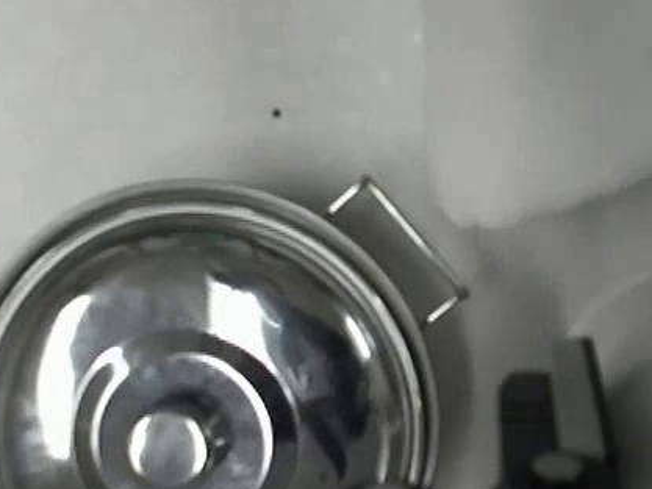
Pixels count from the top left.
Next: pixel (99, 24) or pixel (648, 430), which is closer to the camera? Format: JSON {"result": "pixel (648, 430)"}
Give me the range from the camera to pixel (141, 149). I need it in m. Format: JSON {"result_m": 0.277}
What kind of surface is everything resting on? A plain whitish-grey surface
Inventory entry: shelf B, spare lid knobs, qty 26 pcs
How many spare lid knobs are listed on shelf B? The entry lists 26 pcs of spare lid knobs.
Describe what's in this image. A shiny lidded metal pot with a wire side handle sits on a pale surface, with dark gripper parts at the lower right.
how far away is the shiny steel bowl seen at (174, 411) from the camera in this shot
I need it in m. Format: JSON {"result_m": 0.232}
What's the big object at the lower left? A metal pot with a lid
